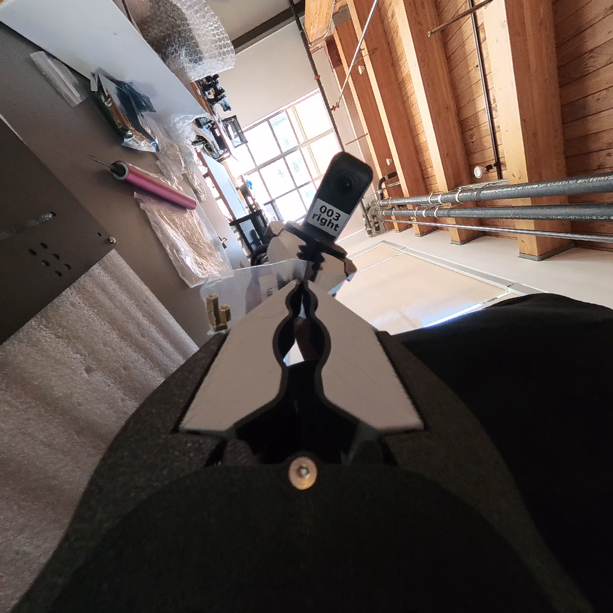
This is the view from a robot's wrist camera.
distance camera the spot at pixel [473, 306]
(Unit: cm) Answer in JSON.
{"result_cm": 235}
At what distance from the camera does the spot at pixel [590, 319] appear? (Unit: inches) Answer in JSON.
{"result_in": 9}
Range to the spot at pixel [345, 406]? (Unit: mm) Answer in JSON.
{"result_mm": 69}
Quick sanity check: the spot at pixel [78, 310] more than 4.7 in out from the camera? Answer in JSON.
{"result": true}
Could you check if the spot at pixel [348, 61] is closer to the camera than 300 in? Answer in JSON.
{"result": true}
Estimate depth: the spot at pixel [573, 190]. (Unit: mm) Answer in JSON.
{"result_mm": 1647}
